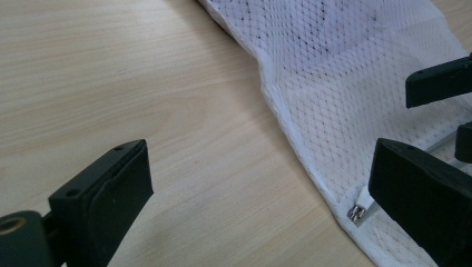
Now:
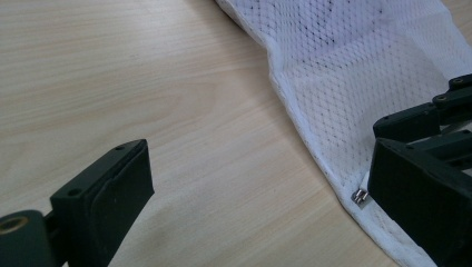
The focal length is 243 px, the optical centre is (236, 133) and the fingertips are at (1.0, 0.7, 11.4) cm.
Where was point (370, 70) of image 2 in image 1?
[365, 80]
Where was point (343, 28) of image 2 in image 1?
[337, 37]
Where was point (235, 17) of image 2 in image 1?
[226, 27]
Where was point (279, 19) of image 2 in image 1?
[271, 30]
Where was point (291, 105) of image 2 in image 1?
[283, 118]
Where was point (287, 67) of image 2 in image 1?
[280, 79]
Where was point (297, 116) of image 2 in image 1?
[290, 130]
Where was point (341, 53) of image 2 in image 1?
[335, 63]
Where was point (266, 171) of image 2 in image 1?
[259, 189]
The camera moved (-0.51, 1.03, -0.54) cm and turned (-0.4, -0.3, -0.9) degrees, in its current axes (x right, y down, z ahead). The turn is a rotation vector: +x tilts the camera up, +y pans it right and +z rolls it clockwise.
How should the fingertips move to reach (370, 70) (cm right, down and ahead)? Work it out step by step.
Match in image 1: (365, 80)
Lens distortion: small
Without the rotation = (365, 80) rotated by (0.4, 0.3, 0.9) degrees = (368, 80)
Parallax in y = 80 - 70 = 10 px
Pixels from centre = 80 - 133 = -53 px
Depth = (focal length · move down - pixels from centre · move ahead) / parallax = (243 · 1.03 - (-53) · (-0.54)) / 10 = (250.29 - 28.62) / 10 = 221.67 / 10 = 22.2 cm
Right of the camera = (x - centre x) · depth / focal length = (370 - 236) · 22.2 / 243 = 12.2 cm
Down from the camera = (y - centre y) · depth / focal length = (70 - 133) · 22.2 / 243 = -5.8 cm
From the fingertips = (right, down, depth) - fingertips = (12.2, -5.8, 22.2) - (1.0, 0.7, 11.4) = (11.2, -6.5, 10.8) cm
Would the fingertips close on that exact spot? no
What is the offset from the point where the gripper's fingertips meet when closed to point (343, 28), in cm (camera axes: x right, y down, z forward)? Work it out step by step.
Match in image 1: (337, 37)
Lens distortion: small
Without the rotation = (337, 37) rotated by (0.4, 0.3, 0.9) degrees = (340, 36)
Parallax in y = 36 - 28 = 8 px, too small to triangulate
Depth ≈ 23.1 cm
Right of the camera ≈ 10.3 cm
Down from the camera ≈ -10.1 cm
From the fingertips = (right, down, depth) - fingertips = (10.3, -10.1, 23.1) - (1.0, 0.7, 11.4) = (9.3, -10.8, 11.7) cm
Would the fingertips close on that exact spot? no
